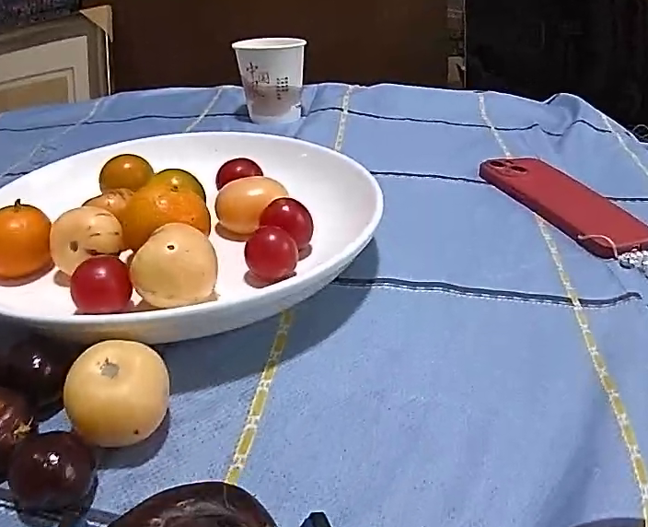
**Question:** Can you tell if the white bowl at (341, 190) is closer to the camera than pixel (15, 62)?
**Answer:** yes

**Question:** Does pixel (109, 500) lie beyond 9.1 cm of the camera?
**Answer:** yes

